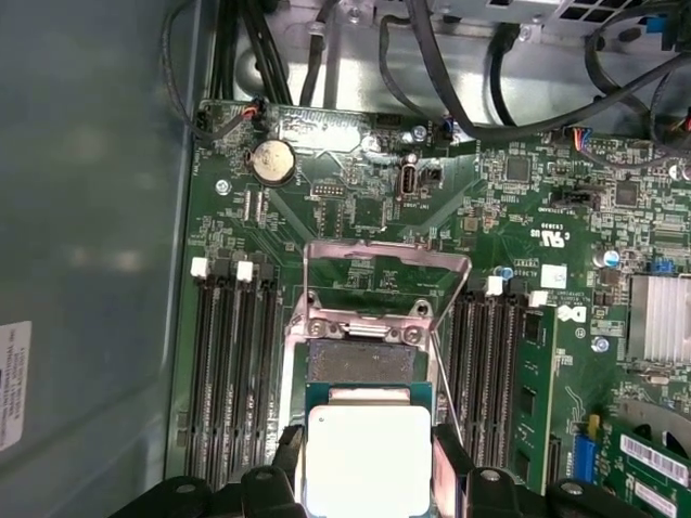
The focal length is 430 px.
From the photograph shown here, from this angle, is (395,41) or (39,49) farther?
(395,41)

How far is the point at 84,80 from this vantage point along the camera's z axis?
11.8 cm

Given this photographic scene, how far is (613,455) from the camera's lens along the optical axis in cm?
19.2

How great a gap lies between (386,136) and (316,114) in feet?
0.121

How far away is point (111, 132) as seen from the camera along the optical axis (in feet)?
0.445

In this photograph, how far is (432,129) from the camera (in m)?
0.218

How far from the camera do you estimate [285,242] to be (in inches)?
8.37

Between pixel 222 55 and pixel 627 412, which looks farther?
pixel 222 55

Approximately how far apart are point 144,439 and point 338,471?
0.093 metres

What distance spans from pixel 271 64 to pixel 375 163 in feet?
0.251

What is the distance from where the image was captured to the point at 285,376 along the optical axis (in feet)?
0.682

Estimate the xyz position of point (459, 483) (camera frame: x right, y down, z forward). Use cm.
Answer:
(3.0, 5.9, 11.2)

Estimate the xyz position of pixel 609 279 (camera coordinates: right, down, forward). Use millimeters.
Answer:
(133, 10, 216)

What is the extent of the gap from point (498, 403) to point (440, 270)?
0.072 meters

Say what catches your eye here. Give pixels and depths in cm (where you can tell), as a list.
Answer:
- open socket (361, 358)
- coin battery (271, 162): 20.8 cm

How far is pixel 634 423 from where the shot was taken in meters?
0.186

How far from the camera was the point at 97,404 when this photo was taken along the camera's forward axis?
14.1 centimetres
